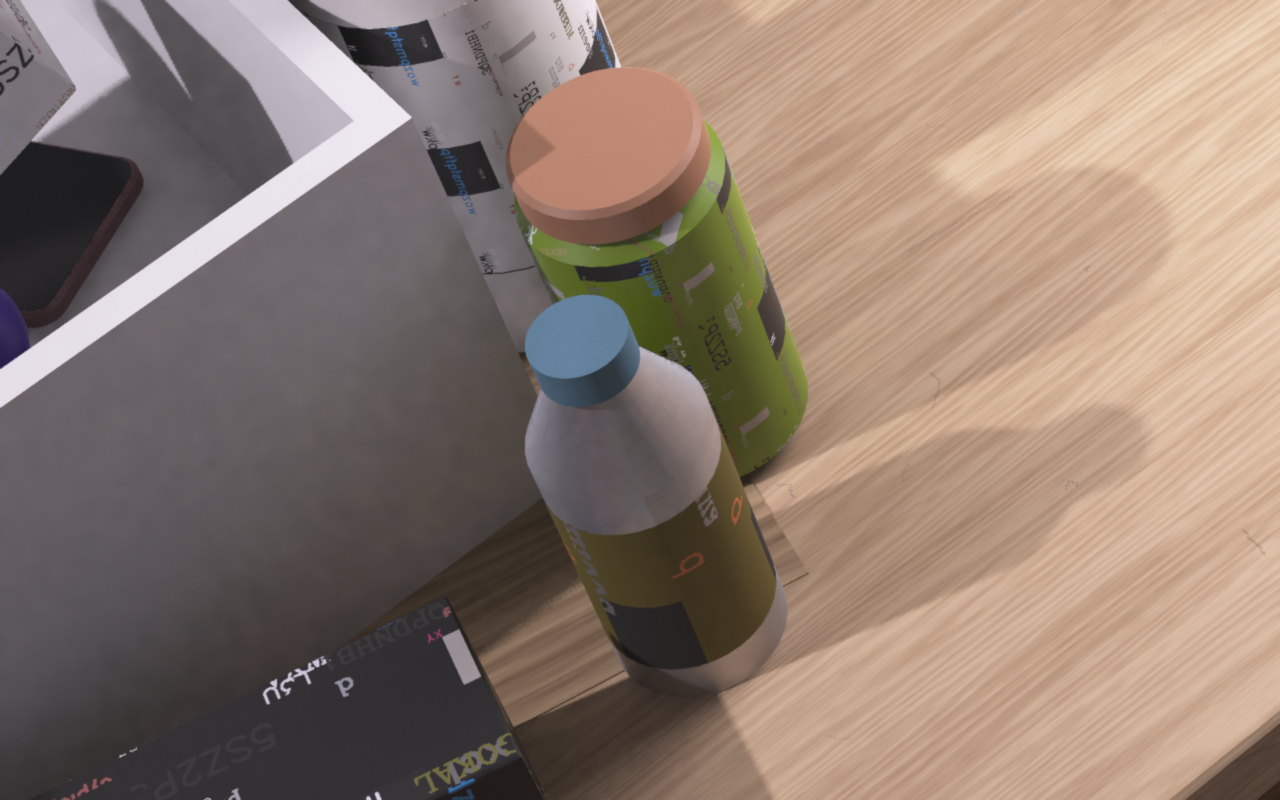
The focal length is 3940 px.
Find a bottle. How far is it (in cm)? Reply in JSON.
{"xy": [649, 504], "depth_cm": 111.4}
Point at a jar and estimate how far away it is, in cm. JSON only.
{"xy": [659, 243], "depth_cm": 114.5}
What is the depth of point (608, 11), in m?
1.381
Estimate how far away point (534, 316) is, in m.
1.275
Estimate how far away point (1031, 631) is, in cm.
116.8
